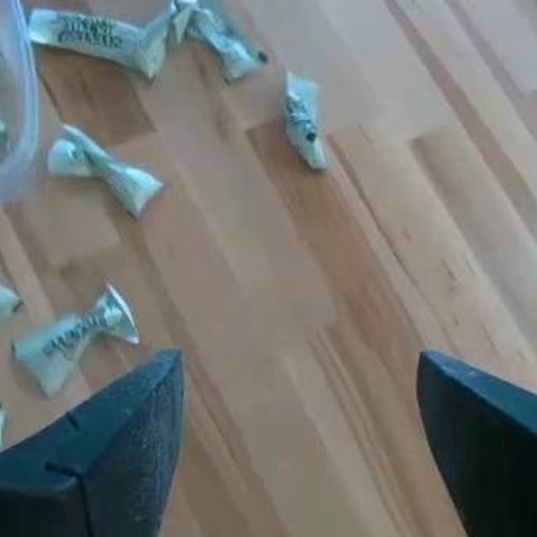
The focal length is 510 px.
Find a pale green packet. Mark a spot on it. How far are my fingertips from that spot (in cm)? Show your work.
Where the fingertips would meet: pixel (306, 369), depth ≈ 10.9 cm
Pale green packet: pixel (80, 158), depth ≈ 25.5 cm
Forward = object depth − fingertip depth = 25.5 − 10.9 = 14.6 cm
Right of the fingertips ≈ -10.0 cm
Down from the fingertips ≈ -8.1 cm
Total distance = √(forward² + right² + down²) = √(14.6² + (-10.0)² + (-8.1)²) = 19.5 cm
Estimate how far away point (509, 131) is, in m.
0.327
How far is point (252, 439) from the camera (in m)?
0.247
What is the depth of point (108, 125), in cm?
27.2
